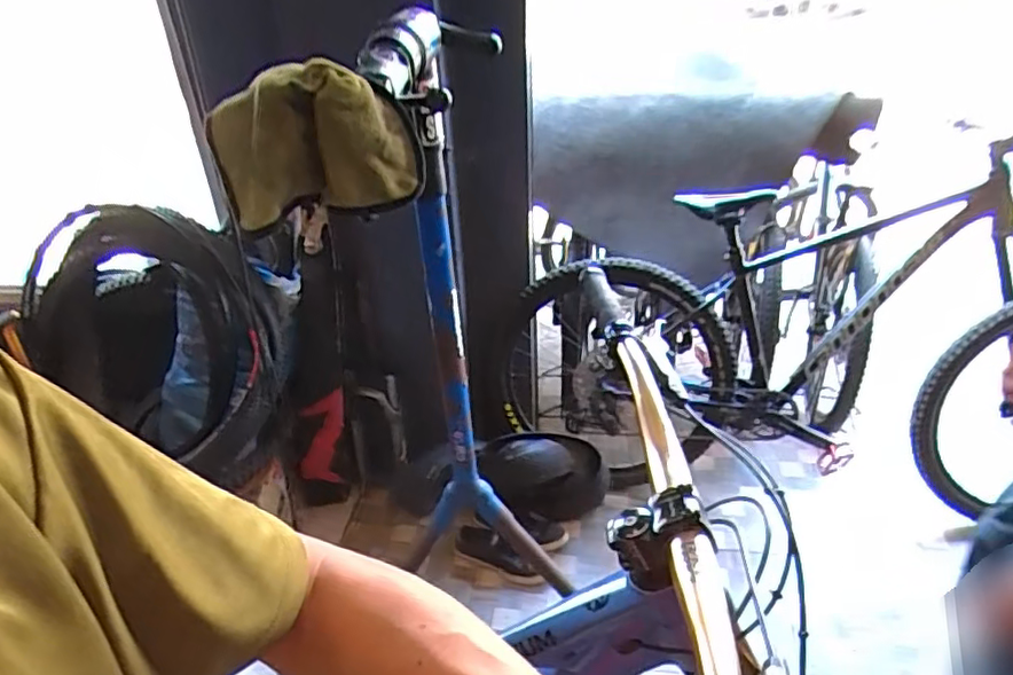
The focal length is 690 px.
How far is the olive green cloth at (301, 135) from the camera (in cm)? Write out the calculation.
Edges: (214, 162), (409, 123)
True size ≈ 17.1 cm
Size in the image = √((409 − 214)² + (162 − 123)²) = 199 px
Distance = focal length × true size / size in the image = 690 × 17.1 / 199 = 59.3 cm
